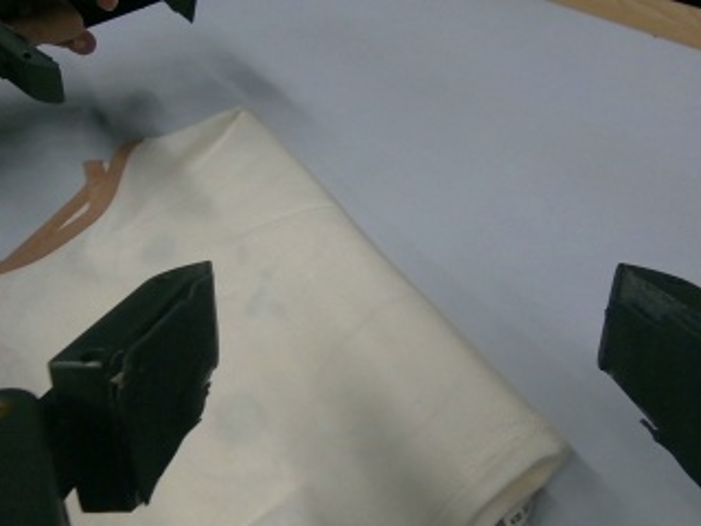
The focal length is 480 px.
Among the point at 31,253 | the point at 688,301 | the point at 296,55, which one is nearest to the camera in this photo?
the point at 688,301

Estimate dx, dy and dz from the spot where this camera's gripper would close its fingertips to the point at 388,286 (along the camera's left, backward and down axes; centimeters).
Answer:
(-0.6, -10.8, 0.4)

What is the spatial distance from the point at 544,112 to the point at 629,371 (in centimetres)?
24.0

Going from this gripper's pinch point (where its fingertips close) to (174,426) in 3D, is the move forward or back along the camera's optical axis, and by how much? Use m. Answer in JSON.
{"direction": "back", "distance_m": 0.037}

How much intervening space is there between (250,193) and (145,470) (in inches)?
8.71

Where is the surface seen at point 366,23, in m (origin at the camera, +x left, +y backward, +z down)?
(-0.014, -0.401, -0.203)

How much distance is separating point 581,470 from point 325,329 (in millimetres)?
111

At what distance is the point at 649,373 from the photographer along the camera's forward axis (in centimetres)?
8.0

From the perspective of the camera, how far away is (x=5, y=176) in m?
0.328

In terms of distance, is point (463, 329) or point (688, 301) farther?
point (463, 329)

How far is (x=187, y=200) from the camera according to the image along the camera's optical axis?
281 millimetres

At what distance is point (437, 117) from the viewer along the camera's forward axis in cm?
30.0

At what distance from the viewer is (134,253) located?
0.258m

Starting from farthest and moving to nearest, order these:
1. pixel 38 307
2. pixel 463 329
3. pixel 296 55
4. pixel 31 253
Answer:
pixel 296 55
pixel 31 253
pixel 38 307
pixel 463 329

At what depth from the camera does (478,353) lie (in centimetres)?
19.2

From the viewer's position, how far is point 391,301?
0.703ft

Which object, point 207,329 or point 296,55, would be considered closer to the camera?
point 207,329

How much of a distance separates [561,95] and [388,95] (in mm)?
111

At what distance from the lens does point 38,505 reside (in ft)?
0.155

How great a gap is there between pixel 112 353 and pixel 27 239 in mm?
269

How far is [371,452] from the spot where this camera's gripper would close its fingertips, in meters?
0.088

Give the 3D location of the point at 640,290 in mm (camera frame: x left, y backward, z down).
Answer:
(-51, -83, 5)

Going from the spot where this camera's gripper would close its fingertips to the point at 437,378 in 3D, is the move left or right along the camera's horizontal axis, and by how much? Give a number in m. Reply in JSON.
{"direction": "right", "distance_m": 0.023}

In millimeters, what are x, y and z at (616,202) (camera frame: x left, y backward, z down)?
(-132, -233, -30)

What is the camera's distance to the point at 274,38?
40.4 centimetres

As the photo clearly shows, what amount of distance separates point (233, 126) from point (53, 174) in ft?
0.407

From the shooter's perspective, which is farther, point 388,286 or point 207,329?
point 388,286
